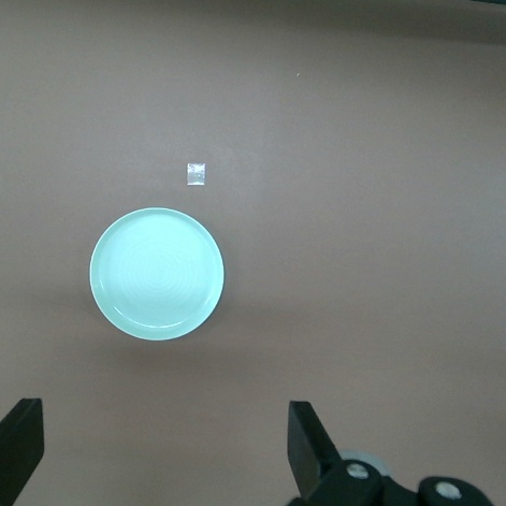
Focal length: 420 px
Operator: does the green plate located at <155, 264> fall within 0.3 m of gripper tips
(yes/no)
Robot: No
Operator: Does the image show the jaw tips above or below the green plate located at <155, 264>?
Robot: Below
